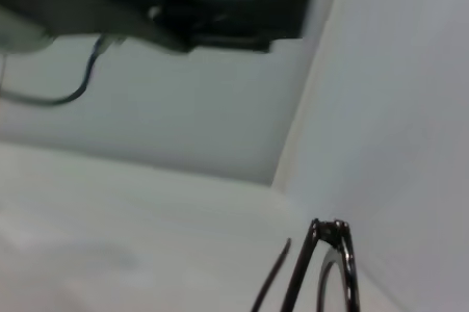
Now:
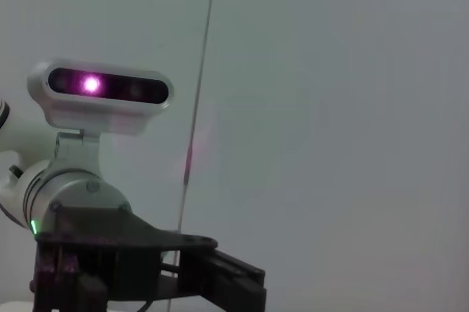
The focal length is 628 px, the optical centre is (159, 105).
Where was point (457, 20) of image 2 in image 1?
out of view
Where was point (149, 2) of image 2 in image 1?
out of view
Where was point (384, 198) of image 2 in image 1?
[204, 57]
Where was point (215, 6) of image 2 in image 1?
out of view
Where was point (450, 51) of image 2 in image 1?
out of view
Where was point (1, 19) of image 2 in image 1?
out of view
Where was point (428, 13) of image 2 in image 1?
out of view
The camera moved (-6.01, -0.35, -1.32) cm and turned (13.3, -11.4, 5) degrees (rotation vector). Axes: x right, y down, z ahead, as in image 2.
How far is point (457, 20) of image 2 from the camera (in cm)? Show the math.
Same point in image 1: out of view, so can't triangulate
Depth by eye ≈ 76.6 cm
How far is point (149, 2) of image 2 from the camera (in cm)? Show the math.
Same point in image 1: out of view, so can't triangulate
Depth by eye ≈ 72.8 cm
